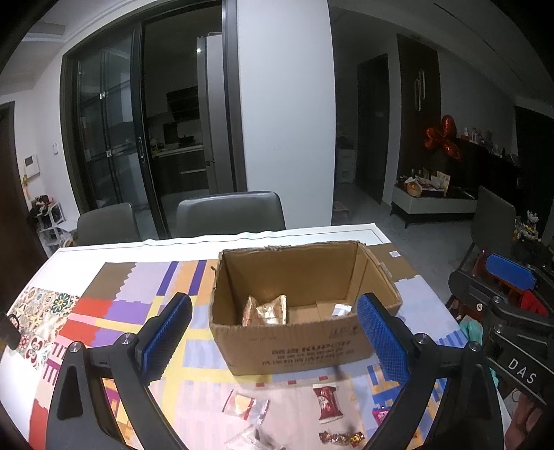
1. Can you tell if the spot at pixel (303, 101) is more than 3 m away from the camera? Reply YES or NO.
NO
2. From the camera's point of view, is the spot at pixel (438, 264) or the spot at pixel (367, 201) farther away?
the spot at pixel (367, 201)
3. Can you tell how far the spot at pixel (337, 179) is from the camera? No need to be exact.
3.4 m
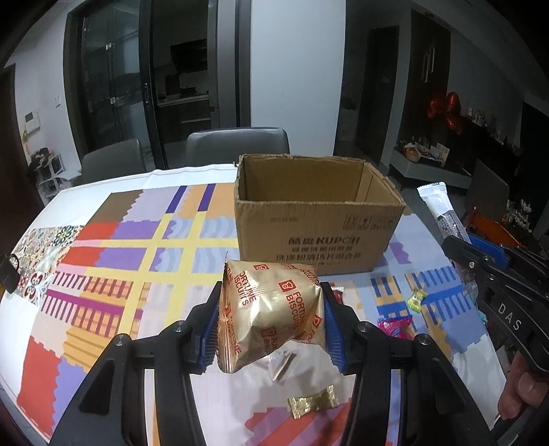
4. Can you tell if the spot at pixel (336, 339) is more than 0.05 m away from the camera? Reply YES or NO.
YES
5. From the camera's point of view, is the spot at pixel (342, 314) or the spot at pixel (225, 155) farther away?
the spot at pixel (225, 155)
6. Can you tell how far the spot at pixel (405, 233) is from the camera? No need to be exact.
0.4 m
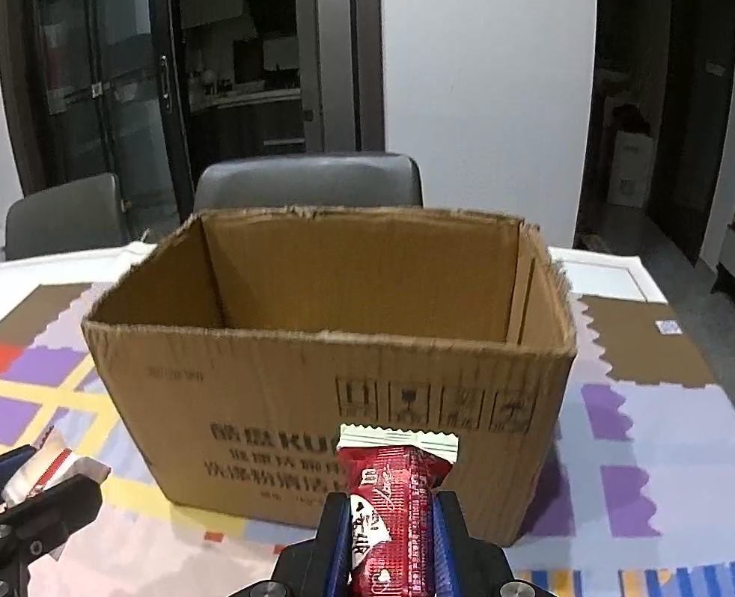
7. Can you tell if the spot at pixel (326, 49) is more than 2.5 m away from the camera? Reply YES or NO.
NO
8. From the camera's point of view, is the spot at pixel (433, 144) or the spot at pixel (326, 360) farther away?
the spot at pixel (433, 144)
9. Can you tell how far the spot at pixel (84, 96) is from the camera? No need to be exact.
1.5 m
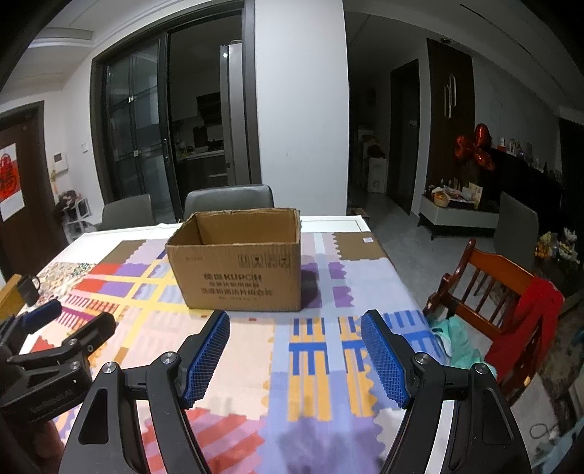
10. Can you tell if the spot at pixel (207, 76) is more than 4.3 m away from the camera? Reply YES or NO.
NO
11. From the camera's point of view, is the spot at pixel (470, 221) or the spot at pixel (373, 332) farther away?
the spot at pixel (470, 221)
12. Can you tell how far the spot at pixel (143, 178) is from the camera? No need to be exact.
1.5 m
